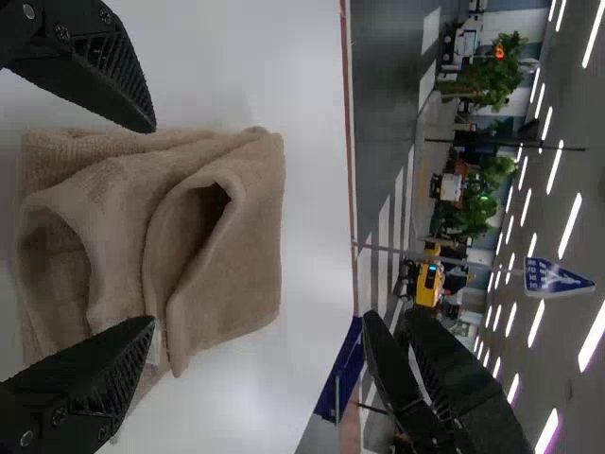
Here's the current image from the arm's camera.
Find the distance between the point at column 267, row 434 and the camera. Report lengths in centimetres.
50.1
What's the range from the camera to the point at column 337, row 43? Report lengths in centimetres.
52.6
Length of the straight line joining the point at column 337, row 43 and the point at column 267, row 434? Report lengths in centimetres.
55.2
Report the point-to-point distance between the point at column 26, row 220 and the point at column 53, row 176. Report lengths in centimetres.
2.6
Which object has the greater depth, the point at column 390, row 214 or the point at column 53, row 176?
point at column 390, row 214
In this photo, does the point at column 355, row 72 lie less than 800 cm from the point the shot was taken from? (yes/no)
yes
